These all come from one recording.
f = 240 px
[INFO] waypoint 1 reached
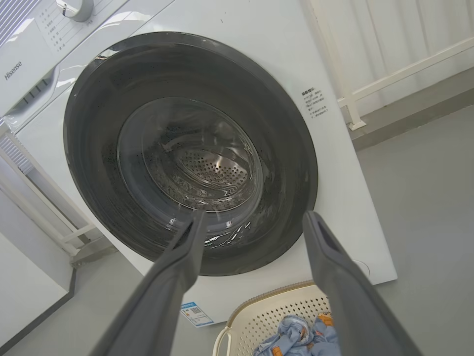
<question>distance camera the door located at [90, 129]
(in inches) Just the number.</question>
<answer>16.9</answer>
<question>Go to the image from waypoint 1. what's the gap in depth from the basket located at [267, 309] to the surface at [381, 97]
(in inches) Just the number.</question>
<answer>25.9</answer>
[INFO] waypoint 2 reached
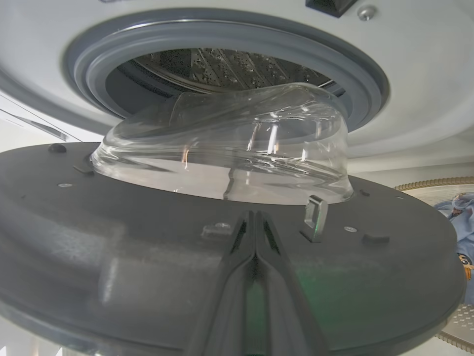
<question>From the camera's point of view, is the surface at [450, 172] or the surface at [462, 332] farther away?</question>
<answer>surface at [450, 172]</answer>
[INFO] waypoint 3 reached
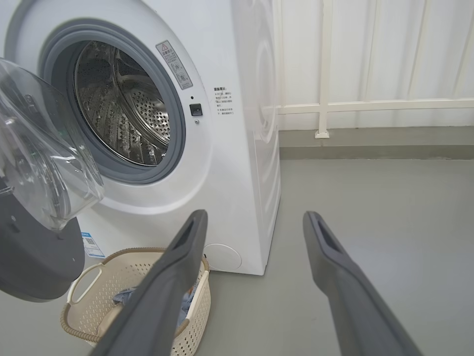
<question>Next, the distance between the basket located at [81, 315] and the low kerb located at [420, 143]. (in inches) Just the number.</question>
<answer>51.7</answer>
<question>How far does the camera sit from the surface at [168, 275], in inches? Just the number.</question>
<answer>2.8</answer>
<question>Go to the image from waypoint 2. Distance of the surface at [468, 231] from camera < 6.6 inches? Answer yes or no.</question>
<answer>No</answer>
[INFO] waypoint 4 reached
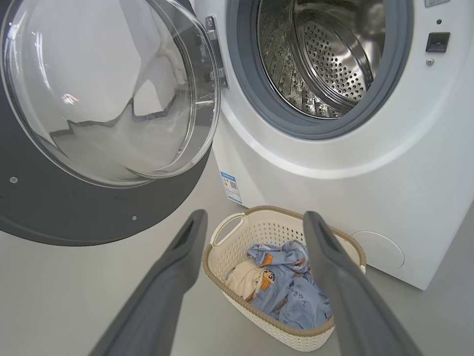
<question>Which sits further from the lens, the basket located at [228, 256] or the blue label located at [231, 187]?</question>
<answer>blue label</answer>
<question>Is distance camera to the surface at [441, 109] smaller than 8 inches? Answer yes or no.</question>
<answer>No</answer>
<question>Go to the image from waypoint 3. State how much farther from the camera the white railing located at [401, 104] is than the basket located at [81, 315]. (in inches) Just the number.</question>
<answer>20.9</answer>
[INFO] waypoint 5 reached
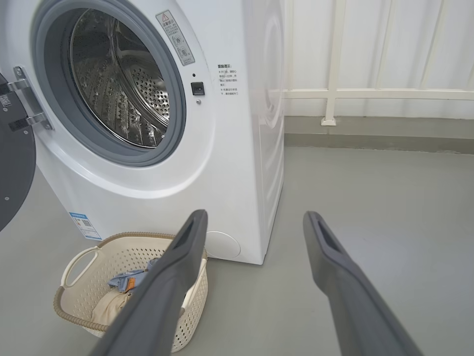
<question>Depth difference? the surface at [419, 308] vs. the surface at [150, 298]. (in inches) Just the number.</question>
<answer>16.6</answer>
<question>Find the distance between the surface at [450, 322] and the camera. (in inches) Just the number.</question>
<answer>17.9</answer>
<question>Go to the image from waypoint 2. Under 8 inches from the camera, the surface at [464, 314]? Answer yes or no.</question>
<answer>No</answer>
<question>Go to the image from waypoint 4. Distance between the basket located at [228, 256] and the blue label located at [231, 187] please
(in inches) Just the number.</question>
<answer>9.7</answer>
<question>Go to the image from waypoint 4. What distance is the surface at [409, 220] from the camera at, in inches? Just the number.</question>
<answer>15.0</answer>
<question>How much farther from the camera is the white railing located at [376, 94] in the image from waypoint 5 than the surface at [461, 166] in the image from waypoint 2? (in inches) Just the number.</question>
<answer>25.8</answer>
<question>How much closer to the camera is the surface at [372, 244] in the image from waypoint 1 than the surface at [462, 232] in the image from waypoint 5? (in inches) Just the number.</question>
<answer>5.8</answer>
